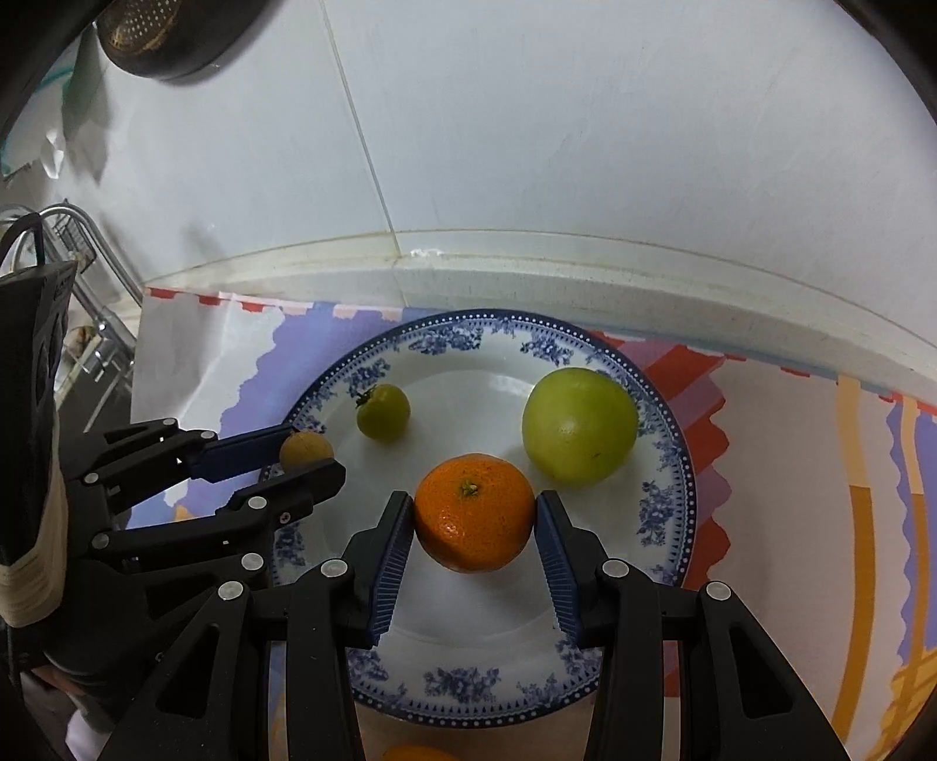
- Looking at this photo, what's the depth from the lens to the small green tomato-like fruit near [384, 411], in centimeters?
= 17.4
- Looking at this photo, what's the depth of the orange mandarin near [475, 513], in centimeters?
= 10.2
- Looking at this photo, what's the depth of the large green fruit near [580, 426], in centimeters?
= 13.0
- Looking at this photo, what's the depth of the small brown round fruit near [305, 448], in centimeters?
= 15.0
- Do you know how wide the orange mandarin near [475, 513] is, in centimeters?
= 3.7
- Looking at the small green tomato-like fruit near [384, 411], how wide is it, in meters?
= 0.028
